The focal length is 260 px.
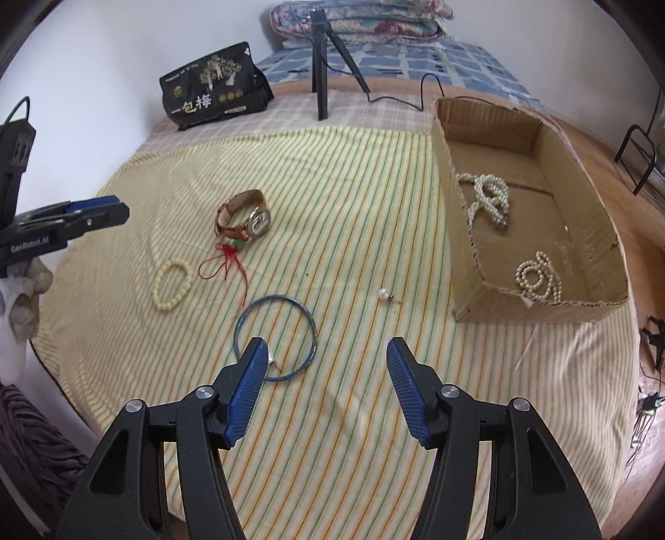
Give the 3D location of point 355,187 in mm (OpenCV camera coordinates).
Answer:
(30, -92, 254)

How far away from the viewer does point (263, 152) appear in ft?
1.042

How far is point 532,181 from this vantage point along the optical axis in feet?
0.726

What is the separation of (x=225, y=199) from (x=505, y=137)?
37.3cm

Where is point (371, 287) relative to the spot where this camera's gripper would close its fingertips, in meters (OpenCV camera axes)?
(0.034, -0.028, 0.071)

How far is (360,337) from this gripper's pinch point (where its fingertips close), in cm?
6.0

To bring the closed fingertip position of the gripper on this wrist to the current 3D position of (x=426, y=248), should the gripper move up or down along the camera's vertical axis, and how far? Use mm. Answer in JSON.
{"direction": "up", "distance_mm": 60}

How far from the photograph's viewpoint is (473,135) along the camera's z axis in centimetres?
25.7

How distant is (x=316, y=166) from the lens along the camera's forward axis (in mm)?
282

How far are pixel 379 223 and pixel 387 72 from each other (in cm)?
54.2

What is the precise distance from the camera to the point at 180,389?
0.183m

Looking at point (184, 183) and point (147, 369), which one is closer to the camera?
point (147, 369)

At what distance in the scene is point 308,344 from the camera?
18.8 cm

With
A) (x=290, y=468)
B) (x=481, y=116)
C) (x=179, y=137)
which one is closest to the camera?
(x=290, y=468)

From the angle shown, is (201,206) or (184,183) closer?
(201,206)

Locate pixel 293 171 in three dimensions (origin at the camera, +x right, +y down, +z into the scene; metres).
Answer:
(-0.041, -0.124, 0.284)

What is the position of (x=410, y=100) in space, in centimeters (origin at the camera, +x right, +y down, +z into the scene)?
(14.4, -30.5, 35.0)

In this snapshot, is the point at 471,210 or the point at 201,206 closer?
the point at 471,210

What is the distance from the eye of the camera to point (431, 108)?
33.2 centimetres

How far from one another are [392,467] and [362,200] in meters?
0.232

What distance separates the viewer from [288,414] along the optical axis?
16.6 cm

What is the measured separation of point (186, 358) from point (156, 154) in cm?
44.0

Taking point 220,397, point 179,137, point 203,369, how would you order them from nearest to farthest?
point 220,397
point 203,369
point 179,137

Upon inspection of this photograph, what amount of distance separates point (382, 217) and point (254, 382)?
7.29 inches

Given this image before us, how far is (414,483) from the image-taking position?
0.126m

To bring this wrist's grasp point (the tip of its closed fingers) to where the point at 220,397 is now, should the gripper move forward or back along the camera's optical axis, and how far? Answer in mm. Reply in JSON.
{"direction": "back", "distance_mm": 60}

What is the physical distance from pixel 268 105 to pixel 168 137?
25.3 cm
